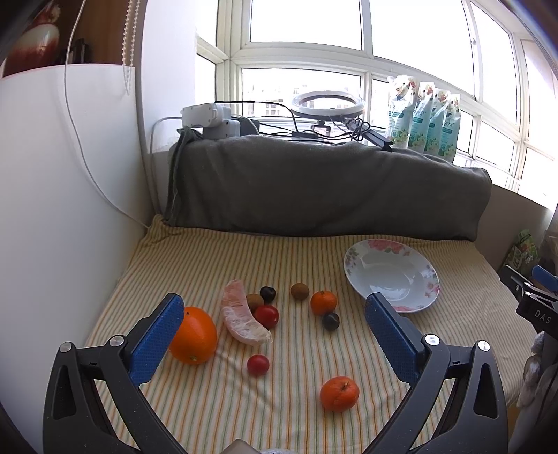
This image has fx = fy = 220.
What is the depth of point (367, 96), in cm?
89.2
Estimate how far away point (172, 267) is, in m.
0.355
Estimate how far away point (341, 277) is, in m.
0.344
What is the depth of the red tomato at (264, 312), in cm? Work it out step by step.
True size ≈ 3.3 cm
Endpoints: (257, 307), (277, 323)
Size in pixels = sqrt((277 - 257)^2 + (323 - 307)^2) = 26 px
Distance = focal length * true size / size in pixels = 220 * 3.3 / 26 = 27.9 cm
